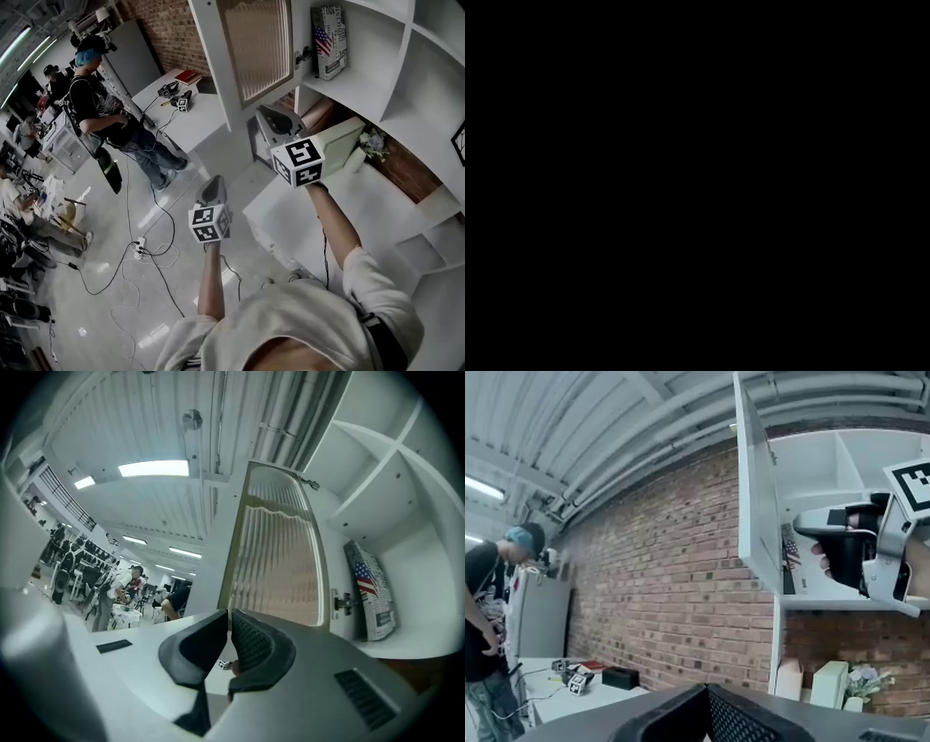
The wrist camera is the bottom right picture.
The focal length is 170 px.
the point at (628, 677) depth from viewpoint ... 81.0 centimetres
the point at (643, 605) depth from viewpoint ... 110.0 centimetres
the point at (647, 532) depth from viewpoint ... 133.2 centimetres
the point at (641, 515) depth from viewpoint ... 146.3 centimetres
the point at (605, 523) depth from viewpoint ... 181.8 centimetres
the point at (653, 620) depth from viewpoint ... 101.0 centimetres
